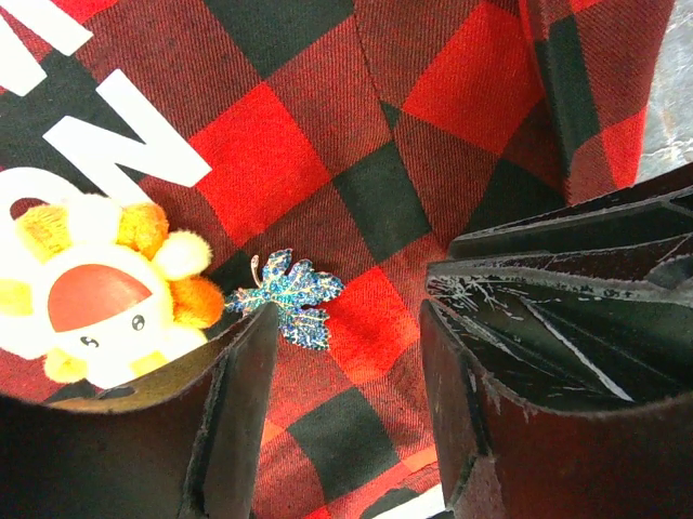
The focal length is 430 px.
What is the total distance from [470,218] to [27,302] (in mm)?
142

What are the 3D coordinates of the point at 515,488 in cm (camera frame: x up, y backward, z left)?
(-3.5, -6.5, -2.5)

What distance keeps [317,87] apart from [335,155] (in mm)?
21

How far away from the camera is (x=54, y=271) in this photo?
0.12m

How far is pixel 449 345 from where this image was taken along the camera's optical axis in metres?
0.11

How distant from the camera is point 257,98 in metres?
0.13

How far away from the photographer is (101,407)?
0.198 ft

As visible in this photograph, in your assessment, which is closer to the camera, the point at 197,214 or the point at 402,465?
the point at 197,214

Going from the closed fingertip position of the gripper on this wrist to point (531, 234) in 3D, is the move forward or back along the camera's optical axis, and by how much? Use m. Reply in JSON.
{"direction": "back", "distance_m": 0.022}

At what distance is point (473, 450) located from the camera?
85 mm

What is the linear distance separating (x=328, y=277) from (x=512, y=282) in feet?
0.21

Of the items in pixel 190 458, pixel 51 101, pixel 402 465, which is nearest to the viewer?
pixel 190 458

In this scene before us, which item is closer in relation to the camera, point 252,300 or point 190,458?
point 190,458

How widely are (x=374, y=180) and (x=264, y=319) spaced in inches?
2.25

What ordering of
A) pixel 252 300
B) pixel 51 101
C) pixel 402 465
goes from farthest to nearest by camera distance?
pixel 402 465 > pixel 252 300 > pixel 51 101

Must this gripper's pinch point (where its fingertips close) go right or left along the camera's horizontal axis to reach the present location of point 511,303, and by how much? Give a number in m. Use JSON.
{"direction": "right", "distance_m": 0.046}

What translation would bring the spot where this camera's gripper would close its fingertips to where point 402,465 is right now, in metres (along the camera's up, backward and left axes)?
(-0.065, -0.024, -0.022)

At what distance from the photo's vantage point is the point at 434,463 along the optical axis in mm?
184

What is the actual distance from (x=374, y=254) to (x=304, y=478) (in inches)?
3.99

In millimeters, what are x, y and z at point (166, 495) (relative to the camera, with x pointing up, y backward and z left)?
(-37, -66, 29)

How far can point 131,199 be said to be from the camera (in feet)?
0.43

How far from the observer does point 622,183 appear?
14.7 centimetres

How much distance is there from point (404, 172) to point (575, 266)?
2.51 inches

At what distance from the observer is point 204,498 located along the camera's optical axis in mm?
76

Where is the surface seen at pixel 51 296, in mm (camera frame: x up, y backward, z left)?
(-10, -122, 88)

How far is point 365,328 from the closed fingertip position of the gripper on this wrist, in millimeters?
14
